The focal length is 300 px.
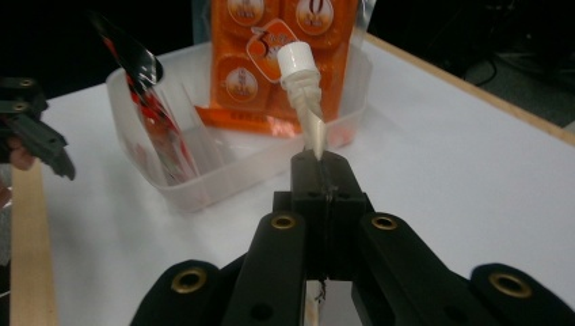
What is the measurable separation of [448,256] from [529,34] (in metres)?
1.96

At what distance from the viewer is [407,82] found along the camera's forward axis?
41.5cm

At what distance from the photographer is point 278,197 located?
0.09m

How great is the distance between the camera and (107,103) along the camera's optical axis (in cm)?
40.8

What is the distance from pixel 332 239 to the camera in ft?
0.26

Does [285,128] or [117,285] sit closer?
[117,285]

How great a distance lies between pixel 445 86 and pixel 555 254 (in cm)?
24.6

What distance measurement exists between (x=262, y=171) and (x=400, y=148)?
0.16m

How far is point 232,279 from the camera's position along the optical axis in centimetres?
6.4

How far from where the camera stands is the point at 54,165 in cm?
15.7

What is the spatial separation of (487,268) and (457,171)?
0.918ft

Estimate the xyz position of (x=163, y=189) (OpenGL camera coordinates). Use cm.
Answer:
(-10.0, -2.2, -23.8)

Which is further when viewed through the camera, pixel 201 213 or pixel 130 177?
pixel 130 177

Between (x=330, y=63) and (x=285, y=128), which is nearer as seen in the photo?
(x=330, y=63)

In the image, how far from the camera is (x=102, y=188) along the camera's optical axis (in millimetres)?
306

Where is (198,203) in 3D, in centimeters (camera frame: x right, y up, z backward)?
(-8.1, -3.7, -27.1)

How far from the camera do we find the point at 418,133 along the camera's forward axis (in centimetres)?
34.4
